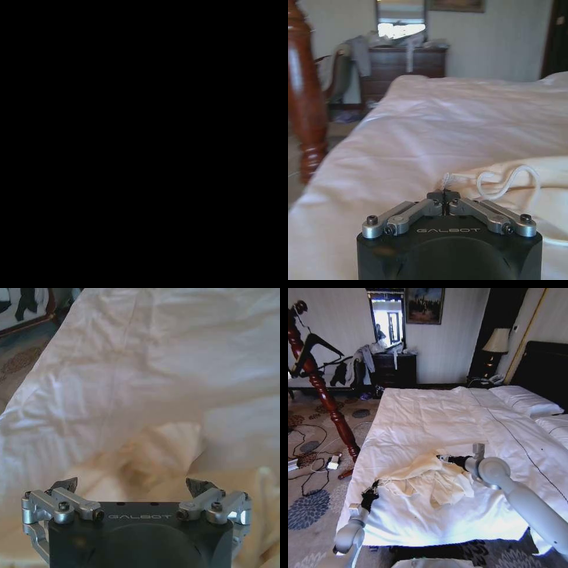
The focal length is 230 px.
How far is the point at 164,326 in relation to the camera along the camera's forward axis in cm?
77.1

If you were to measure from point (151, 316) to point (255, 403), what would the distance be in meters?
0.58

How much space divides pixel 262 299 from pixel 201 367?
32.3cm

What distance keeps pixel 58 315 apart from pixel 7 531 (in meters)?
3.12

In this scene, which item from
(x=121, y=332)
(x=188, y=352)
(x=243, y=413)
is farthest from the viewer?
(x=121, y=332)

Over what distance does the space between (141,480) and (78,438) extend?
21.9 cm

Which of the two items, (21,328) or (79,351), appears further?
(21,328)

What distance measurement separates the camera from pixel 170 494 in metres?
0.35

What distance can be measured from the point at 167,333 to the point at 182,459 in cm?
50.1

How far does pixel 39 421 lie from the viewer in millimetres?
628

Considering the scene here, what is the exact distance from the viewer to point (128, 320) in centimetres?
89.7

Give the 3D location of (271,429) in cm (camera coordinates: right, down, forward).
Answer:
(22.5, 0.3, 40.9)

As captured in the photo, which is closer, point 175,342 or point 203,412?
point 203,412

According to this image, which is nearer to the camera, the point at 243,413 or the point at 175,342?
the point at 243,413

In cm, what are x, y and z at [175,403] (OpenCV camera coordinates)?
(7.9, -5.6, 52.8)

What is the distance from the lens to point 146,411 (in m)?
0.54

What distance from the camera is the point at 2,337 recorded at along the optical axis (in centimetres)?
359.4

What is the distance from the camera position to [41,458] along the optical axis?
52.2 centimetres

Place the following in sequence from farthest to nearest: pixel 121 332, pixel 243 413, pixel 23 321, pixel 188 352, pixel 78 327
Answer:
pixel 23 321 > pixel 78 327 > pixel 121 332 > pixel 188 352 > pixel 243 413

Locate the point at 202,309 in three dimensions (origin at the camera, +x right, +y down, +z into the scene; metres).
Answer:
(0.208, -0.400, 0.786)

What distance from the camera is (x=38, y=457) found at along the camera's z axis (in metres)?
0.53

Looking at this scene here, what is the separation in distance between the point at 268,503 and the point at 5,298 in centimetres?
430.4

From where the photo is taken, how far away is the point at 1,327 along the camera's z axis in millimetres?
2932
